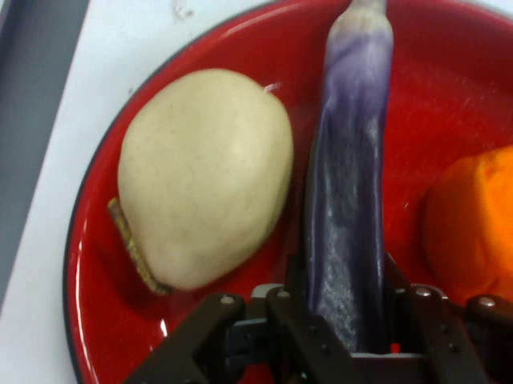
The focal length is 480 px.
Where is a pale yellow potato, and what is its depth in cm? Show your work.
Location: (207, 175)
Endpoints: (116, 220), (291, 132)
Size in pixels = sqrt((291 - 116)^2 + (220 - 132)^2) = 196 px
Real size: about 8.2 cm
Distance = focal length * real size / size in pixels = 480 * 8.2 / 196 = 20.1 cm
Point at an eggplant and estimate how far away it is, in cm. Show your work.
Location: (348, 160)
Endpoints: (308, 175), (381, 176)
Size in pixels = sqrt((381 - 308)^2 + (176 - 175)^2) = 73 px
Real size: about 2.5 cm
Distance = focal length * real size / size in pixels = 480 * 2.5 / 73 = 16.4 cm
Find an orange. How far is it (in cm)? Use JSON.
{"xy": [473, 225], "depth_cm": 17.8}
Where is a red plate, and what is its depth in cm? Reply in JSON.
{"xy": [449, 72], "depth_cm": 23.7}
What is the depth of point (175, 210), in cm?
18.4
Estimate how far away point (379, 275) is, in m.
0.16
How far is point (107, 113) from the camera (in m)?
0.27
